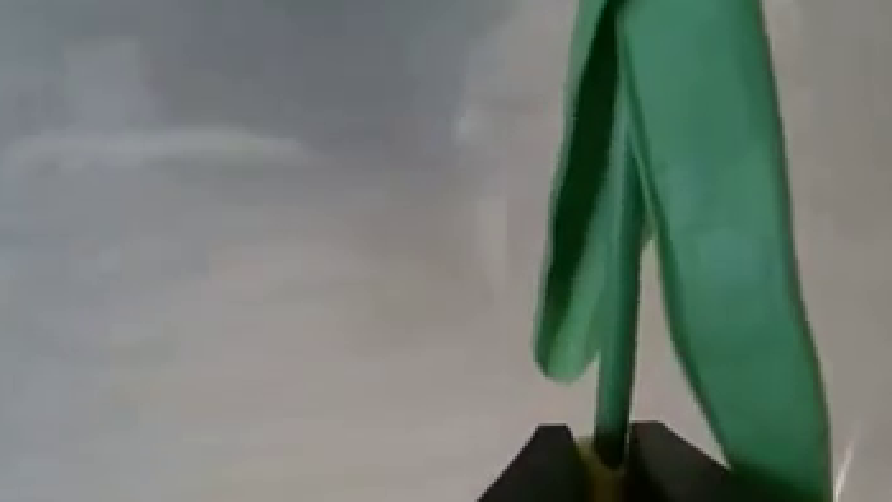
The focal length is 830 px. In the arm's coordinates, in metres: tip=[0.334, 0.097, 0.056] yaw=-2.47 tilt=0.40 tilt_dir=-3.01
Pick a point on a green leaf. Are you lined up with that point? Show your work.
Green leaf: pixel (674, 131)
Where the gripper would land: (450, 261)
Gap right in the picture ≈ 0.011 m
Gap up in the picture ≈ 0.043 m
Picture right, in the arm's axes = (cos(yaw), sin(yaw)) = (cos(-2.47), sin(-2.47)) = (-0.783, -0.622)
Picture up, in the arm's axes = (-sin(yaw), cos(yaw)) = (0.622, -0.783)
Move = gap right × picture right + gap up × picture up = 0.011 × (-0.783, -0.622) + 0.043 × (0.622, -0.783) = (0.018, -0.041) m
Target = tip + move = (0.334, 0.097) + (0.018, -0.041) = (0.352, 0.056) m
Distance to move = √(0.018² + (-0.041)²) = 0.045 m
Lined up (within 0.02 m)? 0.045 ≥ 0.02, so no
